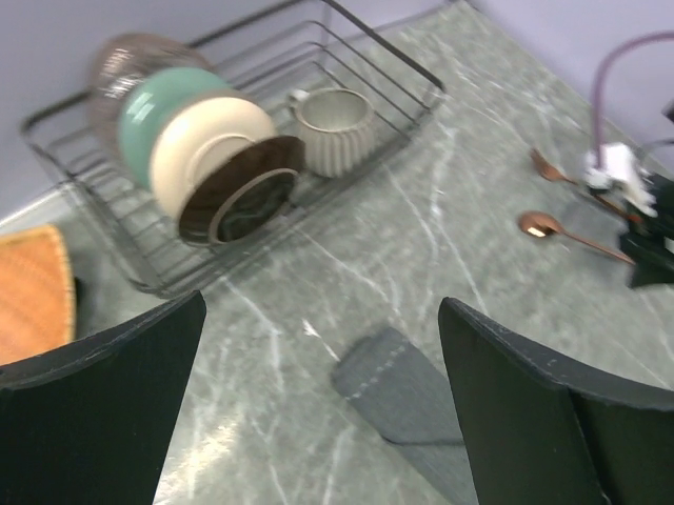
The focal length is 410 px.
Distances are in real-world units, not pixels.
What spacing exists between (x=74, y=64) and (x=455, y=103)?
0.501 metres

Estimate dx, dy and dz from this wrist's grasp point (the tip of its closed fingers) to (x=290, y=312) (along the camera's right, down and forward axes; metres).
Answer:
(-0.046, 0.048, 0.320)

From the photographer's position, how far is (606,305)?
1.747 feet

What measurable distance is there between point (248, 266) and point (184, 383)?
35.7 cm

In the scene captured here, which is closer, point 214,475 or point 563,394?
point 563,394

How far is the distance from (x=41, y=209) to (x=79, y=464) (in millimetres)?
499

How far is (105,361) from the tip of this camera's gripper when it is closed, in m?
0.076

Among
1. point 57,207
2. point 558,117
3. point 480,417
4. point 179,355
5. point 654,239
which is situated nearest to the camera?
point 480,417

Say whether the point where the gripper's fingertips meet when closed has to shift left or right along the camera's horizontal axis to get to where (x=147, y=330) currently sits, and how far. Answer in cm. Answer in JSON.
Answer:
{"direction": "left", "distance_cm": 4.3}

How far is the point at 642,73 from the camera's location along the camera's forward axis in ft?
2.093

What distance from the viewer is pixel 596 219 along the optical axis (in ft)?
1.920

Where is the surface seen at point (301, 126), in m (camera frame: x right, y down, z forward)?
(-0.038, -0.143, 0.458)

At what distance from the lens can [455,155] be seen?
1.949 ft

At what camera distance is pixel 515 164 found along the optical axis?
0.603 meters

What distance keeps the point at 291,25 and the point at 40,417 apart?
594mm

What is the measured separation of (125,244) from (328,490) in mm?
346

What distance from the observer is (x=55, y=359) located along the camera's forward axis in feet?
0.278

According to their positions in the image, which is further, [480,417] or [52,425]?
[480,417]

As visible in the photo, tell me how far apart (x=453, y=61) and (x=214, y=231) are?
50.5 centimetres

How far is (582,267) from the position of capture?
0.550 meters

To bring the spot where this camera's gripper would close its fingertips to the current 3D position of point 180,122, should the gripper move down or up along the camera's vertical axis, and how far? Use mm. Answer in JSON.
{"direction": "up", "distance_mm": 143}

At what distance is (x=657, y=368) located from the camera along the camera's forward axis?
0.507m

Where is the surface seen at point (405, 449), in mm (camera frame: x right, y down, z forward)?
(70, 195, 410)

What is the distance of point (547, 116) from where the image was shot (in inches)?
25.67

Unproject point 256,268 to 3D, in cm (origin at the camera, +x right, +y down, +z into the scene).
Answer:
(-9.3, 1.6, 48.4)

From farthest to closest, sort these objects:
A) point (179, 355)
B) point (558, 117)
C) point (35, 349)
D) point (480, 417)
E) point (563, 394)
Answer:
1. point (558, 117)
2. point (35, 349)
3. point (179, 355)
4. point (480, 417)
5. point (563, 394)

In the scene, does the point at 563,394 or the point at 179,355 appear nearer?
the point at 563,394
